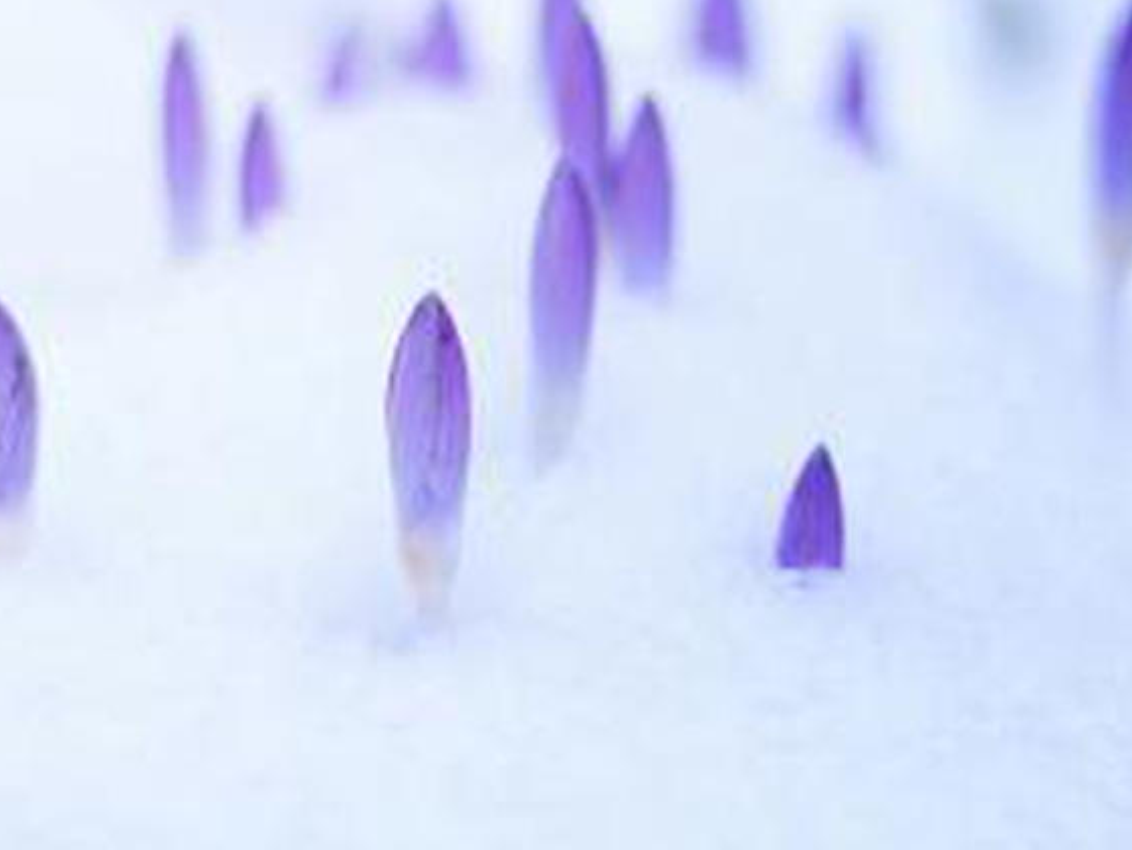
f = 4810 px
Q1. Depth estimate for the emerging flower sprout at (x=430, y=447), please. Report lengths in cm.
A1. 72.4 cm from the camera.

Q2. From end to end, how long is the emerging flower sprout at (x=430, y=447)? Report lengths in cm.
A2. Roughly 4.8 cm at its longest.

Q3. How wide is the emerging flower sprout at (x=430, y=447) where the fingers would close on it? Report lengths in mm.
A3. I'd say 12 mm.

